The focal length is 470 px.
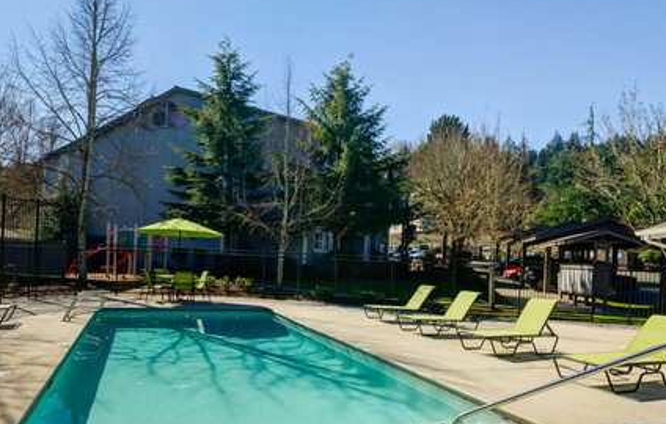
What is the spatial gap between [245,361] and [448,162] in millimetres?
15963

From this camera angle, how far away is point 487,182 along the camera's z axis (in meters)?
19.3

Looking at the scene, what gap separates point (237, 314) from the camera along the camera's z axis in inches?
516

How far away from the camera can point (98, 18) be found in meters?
18.1

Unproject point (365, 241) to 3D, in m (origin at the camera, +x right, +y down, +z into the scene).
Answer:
(1.71, 1.68, 26.40)

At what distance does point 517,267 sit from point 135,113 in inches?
964

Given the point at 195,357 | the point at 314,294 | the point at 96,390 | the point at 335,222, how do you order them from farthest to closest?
the point at 335,222 → the point at 314,294 → the point at 195,357 → the point at 96,390

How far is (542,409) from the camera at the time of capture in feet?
16.8

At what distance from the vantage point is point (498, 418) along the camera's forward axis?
200 inches

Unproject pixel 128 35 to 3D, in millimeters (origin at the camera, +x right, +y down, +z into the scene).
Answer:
(-8240, -7040, 18491)

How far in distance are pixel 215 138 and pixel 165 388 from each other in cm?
1489

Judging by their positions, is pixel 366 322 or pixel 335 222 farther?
pixel 335 222

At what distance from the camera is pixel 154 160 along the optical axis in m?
22.1

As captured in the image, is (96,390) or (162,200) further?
(162,200)

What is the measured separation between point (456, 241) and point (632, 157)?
22.7ft

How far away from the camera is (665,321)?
709cm

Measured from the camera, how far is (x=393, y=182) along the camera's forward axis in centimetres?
2214

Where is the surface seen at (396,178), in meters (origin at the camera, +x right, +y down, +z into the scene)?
(2.89, -1.52, 22.59)

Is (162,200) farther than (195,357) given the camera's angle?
Yes

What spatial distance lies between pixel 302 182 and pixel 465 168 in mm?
6504

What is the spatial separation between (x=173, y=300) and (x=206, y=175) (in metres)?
7.64

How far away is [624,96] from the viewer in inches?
791

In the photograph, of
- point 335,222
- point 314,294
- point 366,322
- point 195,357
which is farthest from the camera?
point 335,222
